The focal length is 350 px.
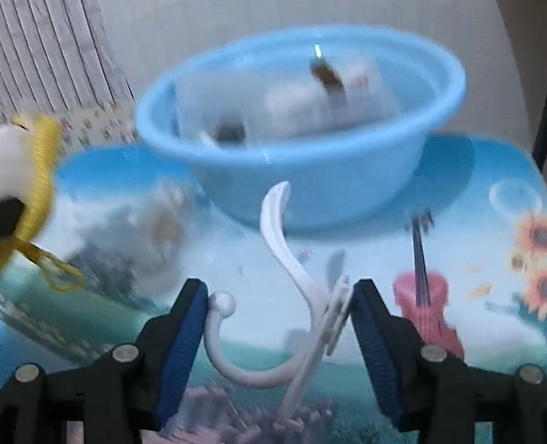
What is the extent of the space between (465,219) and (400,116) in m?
0.11

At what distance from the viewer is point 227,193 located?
0.23m

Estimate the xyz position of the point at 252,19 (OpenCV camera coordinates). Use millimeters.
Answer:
(-49, -441, 669)

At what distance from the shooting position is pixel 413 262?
0.21 m

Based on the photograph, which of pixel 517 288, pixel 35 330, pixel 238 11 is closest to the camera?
pixel 517 288

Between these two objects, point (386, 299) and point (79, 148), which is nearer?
point (386, 299)

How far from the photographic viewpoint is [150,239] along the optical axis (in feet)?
0.85

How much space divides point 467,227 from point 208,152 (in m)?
0.18

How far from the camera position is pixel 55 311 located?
0.771 ft

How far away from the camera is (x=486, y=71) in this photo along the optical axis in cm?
62.4

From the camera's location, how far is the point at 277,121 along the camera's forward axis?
0.640 ft

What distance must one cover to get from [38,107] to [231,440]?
1.25m

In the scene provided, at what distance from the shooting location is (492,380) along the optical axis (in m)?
0.07

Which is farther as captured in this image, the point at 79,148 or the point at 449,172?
the point at 79,148

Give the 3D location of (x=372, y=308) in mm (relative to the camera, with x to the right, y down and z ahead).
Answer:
(28, 25, 94)

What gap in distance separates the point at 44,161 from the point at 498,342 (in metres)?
0.27

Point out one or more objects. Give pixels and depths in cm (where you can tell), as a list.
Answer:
- printed table (534, 178): 24.3 cm
- white hook (288, 262)
- blue basin (301, 152): 15.8 cm

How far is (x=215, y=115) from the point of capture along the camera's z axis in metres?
0.25
